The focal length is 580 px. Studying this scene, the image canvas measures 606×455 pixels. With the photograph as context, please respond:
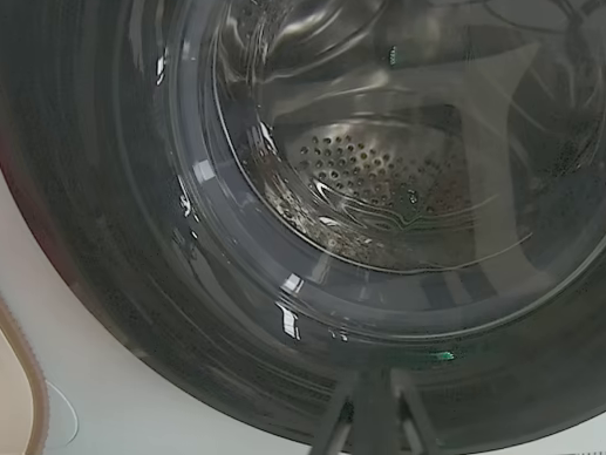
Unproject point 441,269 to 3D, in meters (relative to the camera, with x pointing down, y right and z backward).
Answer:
(0.030, 0.099, -0.413)

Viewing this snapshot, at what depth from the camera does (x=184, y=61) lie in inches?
15.33

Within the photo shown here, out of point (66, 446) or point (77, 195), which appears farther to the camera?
point (66, 446)

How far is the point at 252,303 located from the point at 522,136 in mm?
218

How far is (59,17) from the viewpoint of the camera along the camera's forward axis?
340 mm

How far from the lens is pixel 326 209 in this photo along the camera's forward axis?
42.7 centimetres

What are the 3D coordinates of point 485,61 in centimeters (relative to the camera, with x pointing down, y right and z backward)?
(-10.3, 11.2, -35.6)

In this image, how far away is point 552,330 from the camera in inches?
14.95

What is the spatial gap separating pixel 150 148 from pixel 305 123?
10.1 centimetres

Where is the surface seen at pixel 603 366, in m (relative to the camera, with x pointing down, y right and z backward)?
(0.095, 0.204, -0.366)

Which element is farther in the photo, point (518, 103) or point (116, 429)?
point (116, 429)

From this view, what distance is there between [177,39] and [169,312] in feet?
0.589

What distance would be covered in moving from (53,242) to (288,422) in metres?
0.209

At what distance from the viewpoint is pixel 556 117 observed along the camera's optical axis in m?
0.350

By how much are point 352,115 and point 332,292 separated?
0.441 feet

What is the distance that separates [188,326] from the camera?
0.421 meters

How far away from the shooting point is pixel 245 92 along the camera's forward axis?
0.403 meters

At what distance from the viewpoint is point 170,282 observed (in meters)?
0.410

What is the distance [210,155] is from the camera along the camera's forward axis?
0.418 metres

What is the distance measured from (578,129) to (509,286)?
0.116 m
